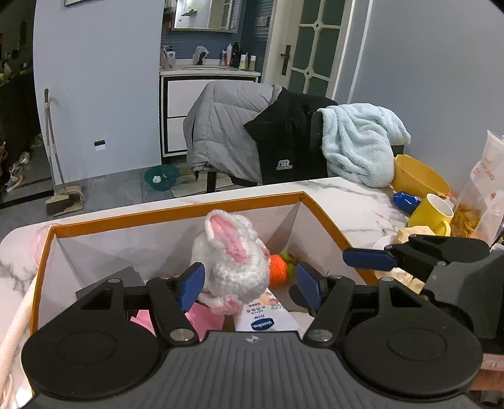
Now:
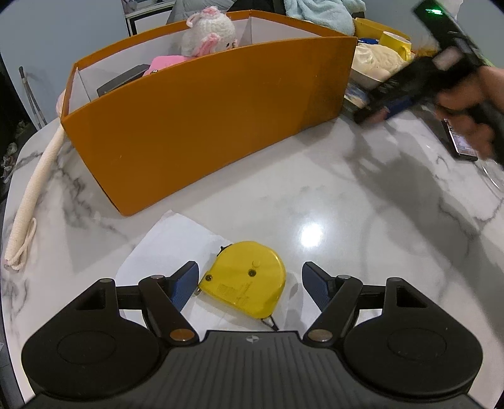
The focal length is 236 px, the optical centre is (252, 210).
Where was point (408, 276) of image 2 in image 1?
out of view
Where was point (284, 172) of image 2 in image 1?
out of view
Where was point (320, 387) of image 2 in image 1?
on the gripper
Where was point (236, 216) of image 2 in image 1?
out of view
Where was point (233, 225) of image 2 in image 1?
out of view
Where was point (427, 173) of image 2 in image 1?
out of view
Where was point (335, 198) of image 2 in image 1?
out of view
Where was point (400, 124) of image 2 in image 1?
hidden
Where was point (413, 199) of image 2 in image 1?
out of view
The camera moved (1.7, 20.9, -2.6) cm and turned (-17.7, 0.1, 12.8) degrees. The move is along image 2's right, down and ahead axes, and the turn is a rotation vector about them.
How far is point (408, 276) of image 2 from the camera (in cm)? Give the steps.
Same point in image 1: out of view, so can't triangulate
Depth ≈ 16.3 cm
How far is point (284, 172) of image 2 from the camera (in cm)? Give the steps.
Same point in image 1: out of view, so can't triangulate
Depth ≈ 22.6 cm
